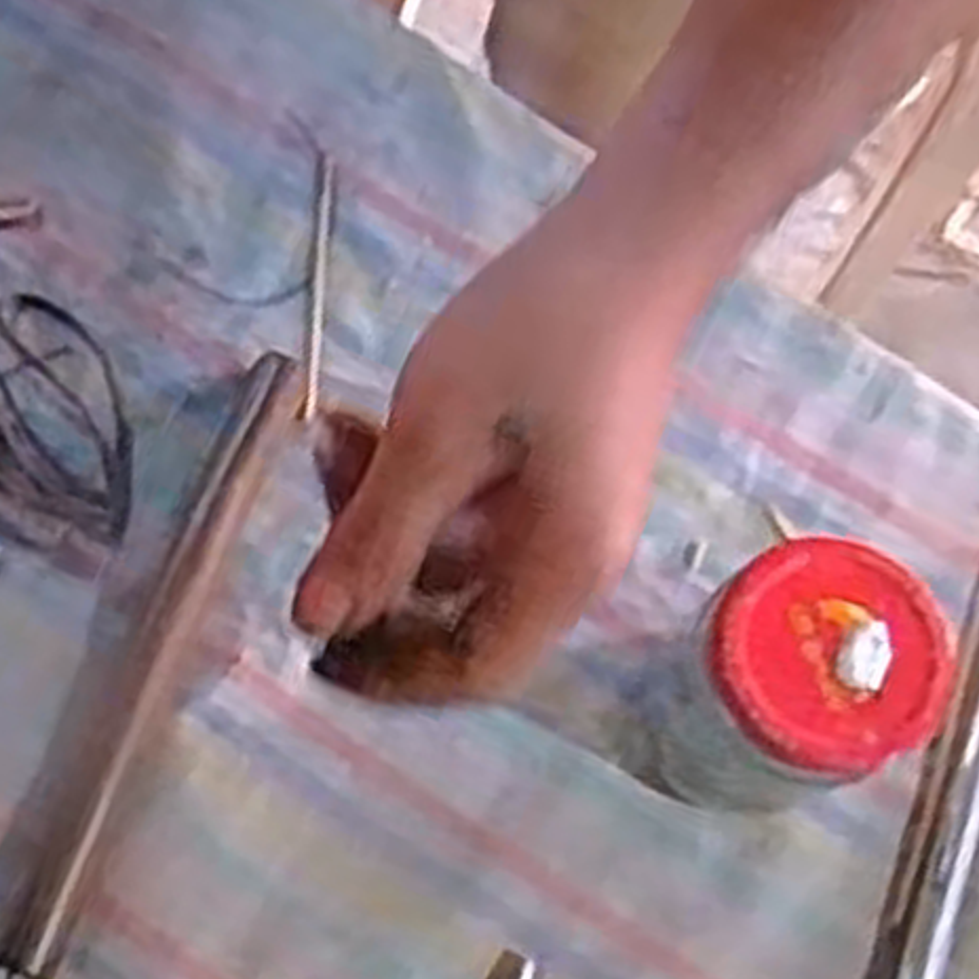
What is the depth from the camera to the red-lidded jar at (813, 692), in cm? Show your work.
Edges: (649, 679), (954, 677)
True size parallel to the image plane ≈ 9.0 cm
Size in the image = √((954 - 649)² + (679 - 677)²) = 305 px
Focal length ≈ 1690 px
Depth = focal length · true size / size in the image = 1690 · 9.0 / 305 = 49.9 cm
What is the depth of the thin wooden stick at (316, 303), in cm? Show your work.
Edges: (326, 152), (305, 423)
True size parallel to the image plane ≈ 9.4 cm
Size in the image = √((326 - 305)² + (423 - 152)²) = 272 px
Depth = focal length · true size / size in the image = 1690 · 9.4 / 272 = 58.4 cm
